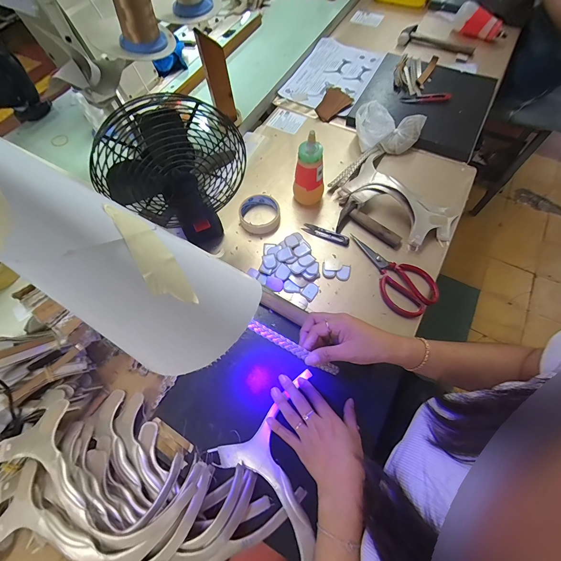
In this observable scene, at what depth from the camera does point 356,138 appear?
67.0cm

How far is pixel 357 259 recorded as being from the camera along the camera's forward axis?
1.845 ft

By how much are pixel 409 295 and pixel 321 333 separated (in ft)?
0.783

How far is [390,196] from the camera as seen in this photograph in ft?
1.899

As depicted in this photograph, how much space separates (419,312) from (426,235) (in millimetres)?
162

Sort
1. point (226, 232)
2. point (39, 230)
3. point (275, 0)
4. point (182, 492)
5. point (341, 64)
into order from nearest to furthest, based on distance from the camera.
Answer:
1. point (39, 230)
2. point (182, 492)
3. point (226, 232)
4. point (341, 64)
5. point (275, 0)

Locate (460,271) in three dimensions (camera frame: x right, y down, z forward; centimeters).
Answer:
(83.0, -4.1, 131.9)

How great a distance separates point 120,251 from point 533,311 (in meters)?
1.606

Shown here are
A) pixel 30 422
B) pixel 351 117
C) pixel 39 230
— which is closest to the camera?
pixel 39 230

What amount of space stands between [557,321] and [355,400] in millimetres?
1293

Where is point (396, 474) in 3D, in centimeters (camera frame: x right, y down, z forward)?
(11.6, 19.4, 28.5)

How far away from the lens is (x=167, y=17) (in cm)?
49.7

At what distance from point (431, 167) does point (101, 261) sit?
746mm

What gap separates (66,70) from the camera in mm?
356

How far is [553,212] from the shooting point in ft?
4.706

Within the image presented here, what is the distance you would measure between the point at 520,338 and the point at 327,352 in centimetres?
126.0

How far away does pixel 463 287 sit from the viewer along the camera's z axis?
1.288 meters

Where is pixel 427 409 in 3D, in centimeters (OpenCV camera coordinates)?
(15.4, 13.5, 29.9)

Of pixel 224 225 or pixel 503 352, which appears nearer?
pixel 503 352

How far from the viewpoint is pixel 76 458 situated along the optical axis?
0.407 metres

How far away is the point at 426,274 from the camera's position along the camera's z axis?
1.770ft

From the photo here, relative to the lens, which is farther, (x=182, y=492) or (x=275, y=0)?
(x=275, y=0)

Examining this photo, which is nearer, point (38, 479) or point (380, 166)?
point (38, 479)
